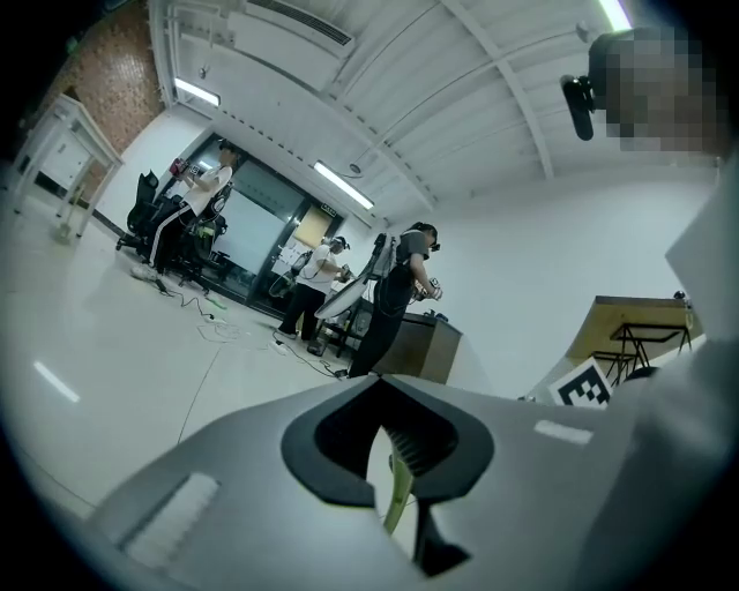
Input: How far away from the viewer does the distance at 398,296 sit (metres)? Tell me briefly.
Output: 1.25 m, roughly.
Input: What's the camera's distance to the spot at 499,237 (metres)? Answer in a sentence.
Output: I'd say 1.67 m.
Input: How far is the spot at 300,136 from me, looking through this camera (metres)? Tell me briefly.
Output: About 2.30 m.
